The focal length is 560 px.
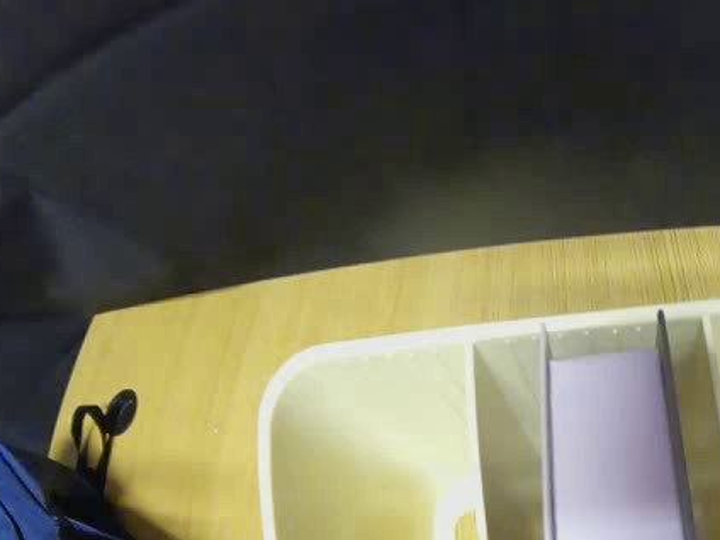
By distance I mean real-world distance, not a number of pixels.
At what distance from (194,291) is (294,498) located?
398 mm

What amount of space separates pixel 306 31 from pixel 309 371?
17.5 cm

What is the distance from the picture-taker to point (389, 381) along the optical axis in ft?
0.690

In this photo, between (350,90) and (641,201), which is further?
(641,201)

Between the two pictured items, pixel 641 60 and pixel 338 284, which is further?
pixel 338 284

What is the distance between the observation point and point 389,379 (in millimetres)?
209

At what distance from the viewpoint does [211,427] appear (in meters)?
0.461

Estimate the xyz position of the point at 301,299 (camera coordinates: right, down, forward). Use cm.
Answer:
(-5.5, 2.9, 50.5)

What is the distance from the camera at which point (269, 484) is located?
0.200m

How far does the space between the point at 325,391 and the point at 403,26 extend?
18.5 cm

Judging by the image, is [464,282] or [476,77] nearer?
[476,77]

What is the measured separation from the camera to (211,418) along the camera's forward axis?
46.6 centimetres

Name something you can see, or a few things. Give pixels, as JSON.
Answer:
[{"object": "pale book", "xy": [617, 476]}]

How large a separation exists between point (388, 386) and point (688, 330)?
11.8 centimetres

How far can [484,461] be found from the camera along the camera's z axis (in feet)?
0.569

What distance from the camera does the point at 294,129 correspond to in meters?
0.313

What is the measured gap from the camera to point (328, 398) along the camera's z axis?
0.223m

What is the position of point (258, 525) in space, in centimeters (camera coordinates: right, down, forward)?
(-9.5, 20.6, 37.4)
